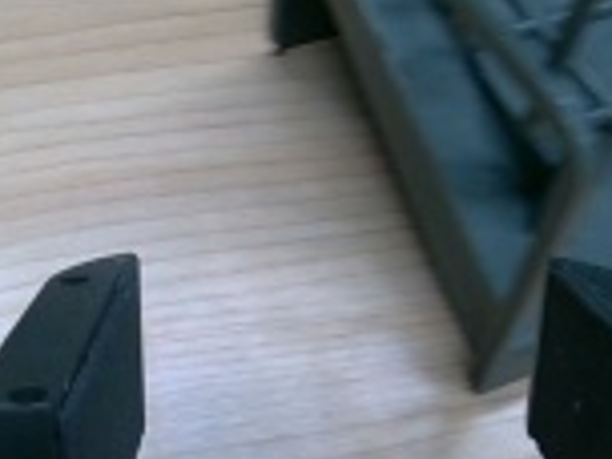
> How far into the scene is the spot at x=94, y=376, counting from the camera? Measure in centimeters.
That's 8.0 centimeters.
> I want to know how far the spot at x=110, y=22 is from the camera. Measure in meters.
Approximately 0.208 meters.
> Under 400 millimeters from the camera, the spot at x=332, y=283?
Yep.
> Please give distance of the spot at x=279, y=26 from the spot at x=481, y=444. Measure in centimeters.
That's roughly 10.3 centimeters.
